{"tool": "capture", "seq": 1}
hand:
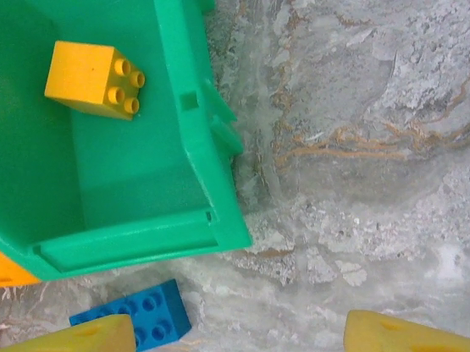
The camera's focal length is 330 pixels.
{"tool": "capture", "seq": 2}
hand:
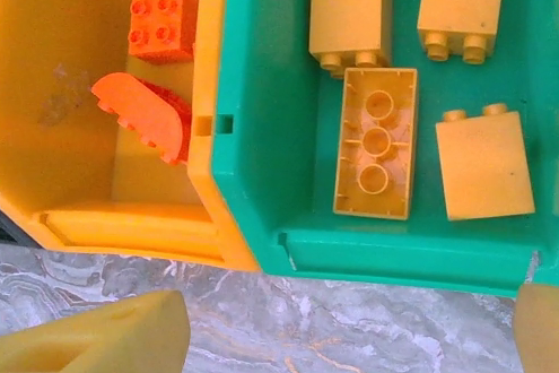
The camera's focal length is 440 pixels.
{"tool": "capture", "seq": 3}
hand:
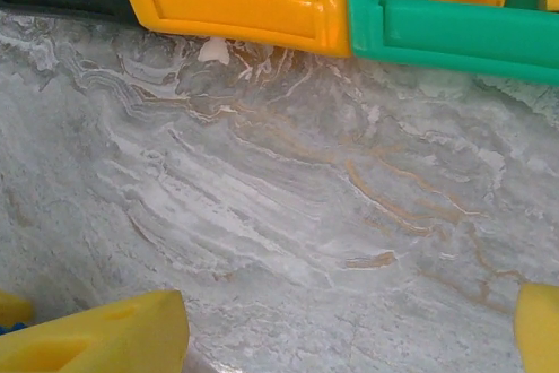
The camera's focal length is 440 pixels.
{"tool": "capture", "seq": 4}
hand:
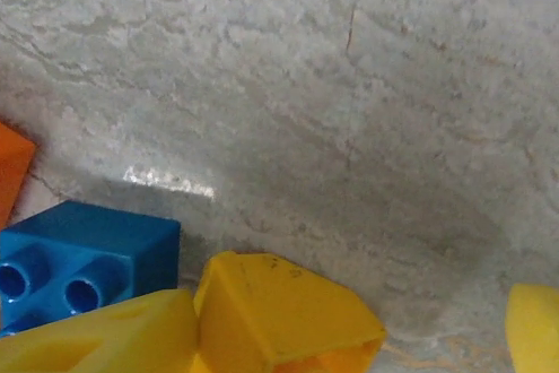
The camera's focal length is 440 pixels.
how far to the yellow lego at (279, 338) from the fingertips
Roughly 18 mm.
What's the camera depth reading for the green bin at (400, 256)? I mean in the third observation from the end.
164 mm or so.
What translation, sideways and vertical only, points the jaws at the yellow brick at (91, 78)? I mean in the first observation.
The move is 79 mm to the left and 57 mm up.
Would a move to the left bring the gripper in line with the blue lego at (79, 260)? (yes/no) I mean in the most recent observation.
Yes
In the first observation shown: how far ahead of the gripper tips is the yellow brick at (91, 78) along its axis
Still 121 mm.
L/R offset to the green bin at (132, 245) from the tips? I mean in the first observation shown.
Around 52 mm to the left.
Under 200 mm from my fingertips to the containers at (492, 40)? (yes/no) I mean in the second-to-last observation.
Yes
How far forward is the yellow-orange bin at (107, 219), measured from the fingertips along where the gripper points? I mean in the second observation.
95 mm forward.
